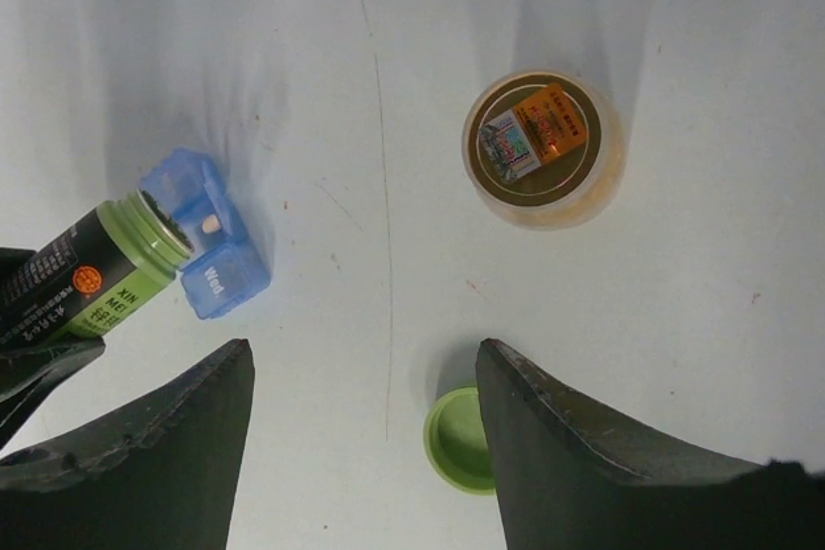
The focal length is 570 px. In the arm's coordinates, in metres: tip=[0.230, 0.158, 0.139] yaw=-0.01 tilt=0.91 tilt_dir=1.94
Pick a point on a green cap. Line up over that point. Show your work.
Green cap: at (458, 452)
Going straight down, the gripper lands at: (482, 309)
Offset right in the image ≈ -0.010 m
Offset up in the image ≈ -0.068 m
Image right, in the arm's axes = (cos(yaw), sin(yaw)) = (cos(-0.01), sin(-0.01)) = (1.000, -0.010)
Image up, in the arm's axes = (-sin(yaw), cos(yaw)) = (0.010, 1.000)
Move = offset right * image right + offset up * image up = -0.010 * (1.000, -0.010) + (-0.068) * (0.010, 1.000) = (-0.011, -0.068) m
Target = tip + move = (0.230, 0.158) + (-0.011, -0.068) = (0.219, 0.090) m
Distance to move = sqrt((-0.011)^2 + (-0.068)^2) = 0.069 m
Lined up already (within 0.02 m)? 0.069 >= 0.02, so no
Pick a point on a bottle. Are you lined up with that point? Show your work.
Bottle: at (107, 265)
Going straight down, the gripper lands at: (482, 309)
Offset right in the image ≈ -0.147 m
Offset up in the image ≈ 0.020 m
Image right, in the arm's axes = (cos(yaw), sin(yaw)) = (cos(-0.01), sin(-0.01)) = (1.000, -0.010)
Image up, in the arm's axes = (-sin(yaw), cos(yaw)) = (0.010, 1.000)
Move = offset right * image right + offset up * image up = -0.147 * (1.000, -0.010) + 0.020 * (0.010, 1.000) = (-0.147, 0.021) m
Target = tip + move = (0.230, 0.158) + (-0.147, 0.021) = (0.083, 0.179) m
Distance to move = sqrt((-0.147)^2 + 0.021^2) = 0.148 m
Lined up (within 0.02 m)? 0.148 >= 0.02, so no
